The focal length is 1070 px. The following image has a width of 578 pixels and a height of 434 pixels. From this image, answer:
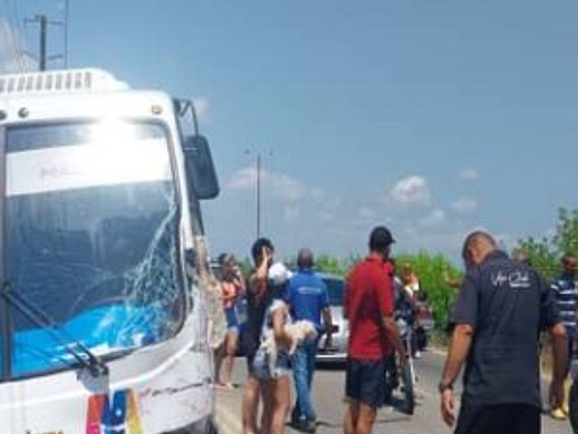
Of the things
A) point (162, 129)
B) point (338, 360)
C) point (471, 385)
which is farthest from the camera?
point (338, 360)

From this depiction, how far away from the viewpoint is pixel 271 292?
32.2 feet

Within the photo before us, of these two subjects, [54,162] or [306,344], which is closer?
[54,162]

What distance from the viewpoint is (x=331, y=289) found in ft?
69.8

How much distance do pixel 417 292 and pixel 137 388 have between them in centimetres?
1201

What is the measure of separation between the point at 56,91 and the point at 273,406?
351 cm

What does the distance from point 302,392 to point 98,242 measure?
596 centimetres

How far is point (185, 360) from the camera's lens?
6065 millimetres

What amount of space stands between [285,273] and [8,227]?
13.2 feet

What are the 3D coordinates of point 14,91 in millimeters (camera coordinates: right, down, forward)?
(-1791, -817, 7184)

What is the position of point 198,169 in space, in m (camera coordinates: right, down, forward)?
(-0.56, -0.29, 6.74)

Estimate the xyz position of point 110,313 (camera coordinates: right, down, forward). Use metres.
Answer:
(-1.00, 0.55, 6.07)

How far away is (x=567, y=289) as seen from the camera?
13.9m

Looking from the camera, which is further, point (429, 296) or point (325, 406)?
point (429, 296)

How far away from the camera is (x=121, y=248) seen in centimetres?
628

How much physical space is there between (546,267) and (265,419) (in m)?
17.8

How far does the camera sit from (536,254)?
26555 millimetres

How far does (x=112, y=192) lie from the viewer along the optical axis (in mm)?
6395

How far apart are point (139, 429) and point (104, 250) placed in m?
1.11

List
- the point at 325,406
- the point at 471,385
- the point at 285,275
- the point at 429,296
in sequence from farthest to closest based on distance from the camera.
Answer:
the point at 429,296 > the point at 325,406 > the point at 285,275 > the point at 471,385

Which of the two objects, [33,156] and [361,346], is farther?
[361,346]

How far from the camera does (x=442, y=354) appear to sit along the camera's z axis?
24919 millimetres

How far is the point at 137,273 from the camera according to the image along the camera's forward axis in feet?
20.4
